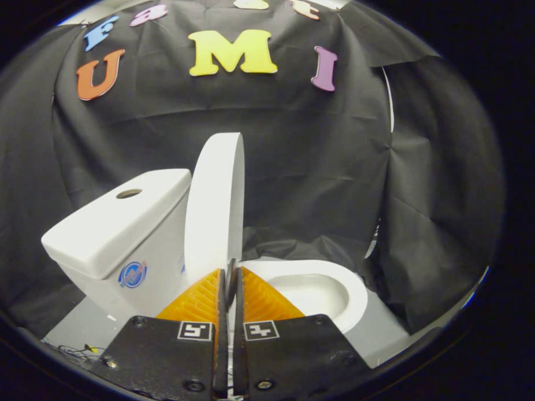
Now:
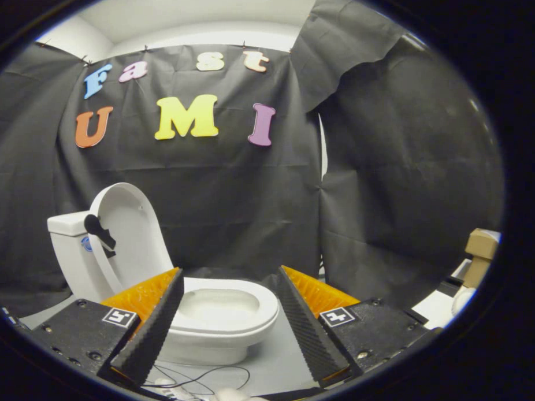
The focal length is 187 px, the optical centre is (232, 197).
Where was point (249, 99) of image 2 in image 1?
[307, 41]
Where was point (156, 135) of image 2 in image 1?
[192, 71]
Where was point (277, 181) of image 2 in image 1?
[340, 133]
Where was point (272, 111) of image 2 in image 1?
[334, 56]
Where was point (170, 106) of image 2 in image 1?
[208, 39]
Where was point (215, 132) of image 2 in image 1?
[273, 68]
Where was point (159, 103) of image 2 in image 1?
[191, 36]
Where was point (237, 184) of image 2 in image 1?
[297, 132]
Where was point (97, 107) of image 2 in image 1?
[103, 54]
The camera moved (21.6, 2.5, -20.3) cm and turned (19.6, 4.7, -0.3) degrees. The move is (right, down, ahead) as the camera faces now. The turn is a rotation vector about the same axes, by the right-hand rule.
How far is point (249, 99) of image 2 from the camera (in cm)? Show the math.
In image 1: (307, 41)
Lens distortion: too large to triangulate
Estimated depth ≈ 101.5 cm
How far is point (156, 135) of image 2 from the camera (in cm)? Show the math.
In image 1: (192, 71)
Lens distortion: too large to triangulate
Estimated depth ≈ 100.9 cm
